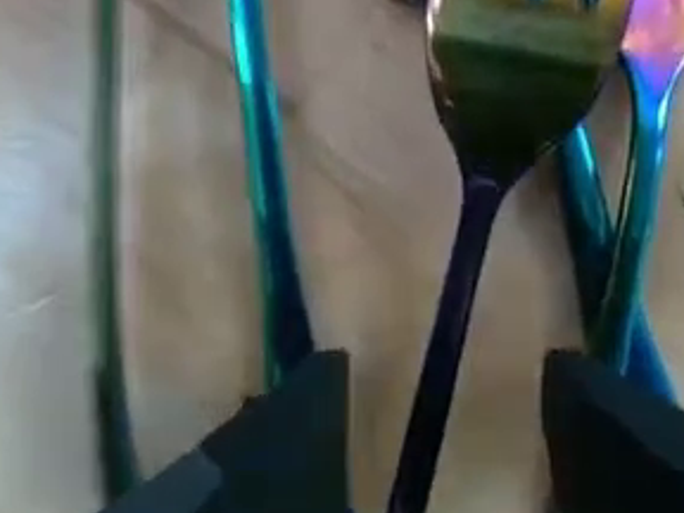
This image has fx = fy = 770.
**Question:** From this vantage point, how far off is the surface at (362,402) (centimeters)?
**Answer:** 11.0 centimeters

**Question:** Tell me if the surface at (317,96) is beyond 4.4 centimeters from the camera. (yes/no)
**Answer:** yes

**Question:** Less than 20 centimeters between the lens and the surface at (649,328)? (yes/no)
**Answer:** yes

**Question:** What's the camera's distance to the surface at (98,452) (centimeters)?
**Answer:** 11.2 centimeters

